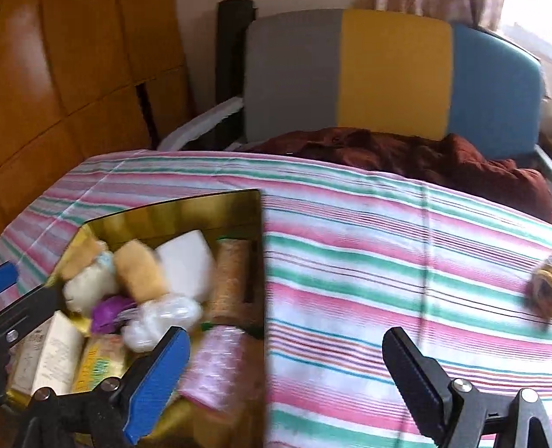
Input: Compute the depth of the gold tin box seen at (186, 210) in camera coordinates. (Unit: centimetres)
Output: It's about 32.3 cm away.
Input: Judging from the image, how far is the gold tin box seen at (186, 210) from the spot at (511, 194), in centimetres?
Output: About 57.0 cm apart.
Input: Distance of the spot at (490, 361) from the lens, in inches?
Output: I'd say 6.5 in.
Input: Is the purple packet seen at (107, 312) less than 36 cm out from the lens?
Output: yes
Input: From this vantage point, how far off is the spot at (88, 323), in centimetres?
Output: Looks like 22.0 cm.
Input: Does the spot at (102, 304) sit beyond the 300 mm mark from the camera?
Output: no
